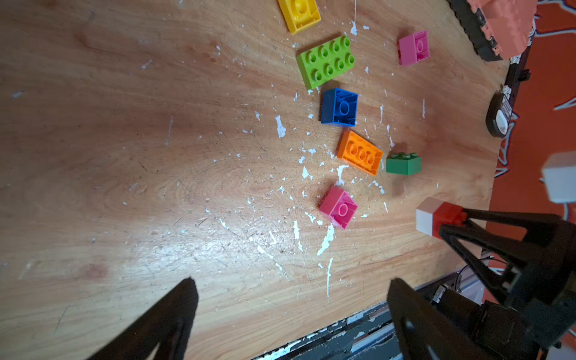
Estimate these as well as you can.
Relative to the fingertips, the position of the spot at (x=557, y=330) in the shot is lower.
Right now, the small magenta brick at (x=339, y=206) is 137 mm from the gripper tips.
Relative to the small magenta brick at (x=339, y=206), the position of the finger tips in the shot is lower.
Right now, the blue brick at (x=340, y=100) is 181 mm from the gripper tips.
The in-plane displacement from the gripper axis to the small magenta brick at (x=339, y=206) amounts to 52 mm to the right and 41 mm down.
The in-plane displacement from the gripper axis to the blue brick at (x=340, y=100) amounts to 53 mm to the right and 56 mm up.
